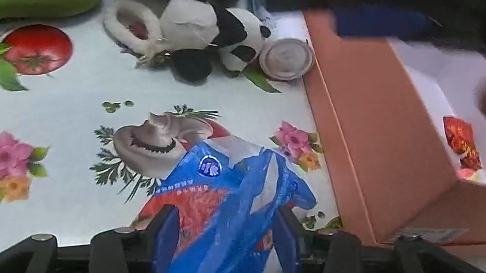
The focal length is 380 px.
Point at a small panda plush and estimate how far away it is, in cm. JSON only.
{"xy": [192, 29], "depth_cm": 33.0}
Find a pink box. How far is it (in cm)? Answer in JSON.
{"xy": [379, 97], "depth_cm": 29.5}
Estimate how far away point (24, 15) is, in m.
0.302
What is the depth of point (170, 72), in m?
0.348
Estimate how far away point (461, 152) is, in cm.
43.5
